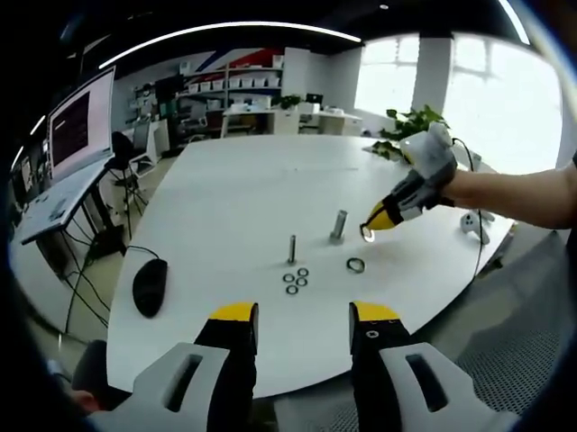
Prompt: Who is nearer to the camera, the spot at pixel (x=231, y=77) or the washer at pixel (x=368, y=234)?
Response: washer at pixel (x=368, y=234)

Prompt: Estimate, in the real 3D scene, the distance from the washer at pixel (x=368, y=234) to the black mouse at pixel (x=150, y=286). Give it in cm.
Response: 39.1

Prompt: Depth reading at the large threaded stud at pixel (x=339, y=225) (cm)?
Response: 36.7

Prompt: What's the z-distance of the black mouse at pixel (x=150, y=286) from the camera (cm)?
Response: 22.2

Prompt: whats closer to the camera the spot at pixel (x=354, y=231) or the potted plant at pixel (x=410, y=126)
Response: spot at pixel (x=354, y=231)

